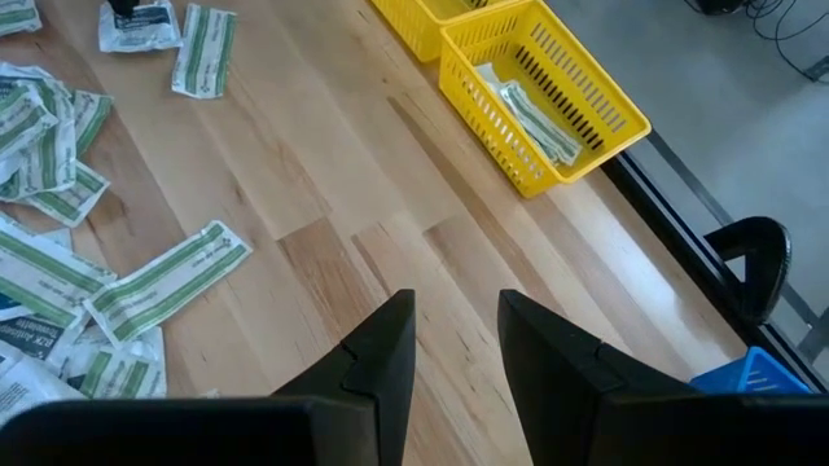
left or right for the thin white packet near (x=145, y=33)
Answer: left
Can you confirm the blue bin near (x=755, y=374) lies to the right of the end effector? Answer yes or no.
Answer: yes
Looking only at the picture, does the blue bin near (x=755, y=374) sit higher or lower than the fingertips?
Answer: lower
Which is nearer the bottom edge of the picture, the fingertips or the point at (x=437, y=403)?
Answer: the point at (x=437, y=403)
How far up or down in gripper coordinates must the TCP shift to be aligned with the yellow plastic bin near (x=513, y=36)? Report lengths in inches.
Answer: 3.5 inches up
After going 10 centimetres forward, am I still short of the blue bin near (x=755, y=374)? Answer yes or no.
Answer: yes
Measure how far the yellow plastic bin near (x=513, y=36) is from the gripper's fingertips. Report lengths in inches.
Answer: 13.3 inches
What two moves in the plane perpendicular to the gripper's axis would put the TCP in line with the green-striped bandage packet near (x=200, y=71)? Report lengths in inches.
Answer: 6.9 inches left, then 2.3 inches up
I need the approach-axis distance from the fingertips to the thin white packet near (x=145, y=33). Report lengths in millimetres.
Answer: 242 millimetres
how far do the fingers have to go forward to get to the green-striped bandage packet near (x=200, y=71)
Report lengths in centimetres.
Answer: 23.4 centimetres
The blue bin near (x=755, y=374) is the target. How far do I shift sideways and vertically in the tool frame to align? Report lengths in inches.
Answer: 8.4 inches right, then 5.2 inches down
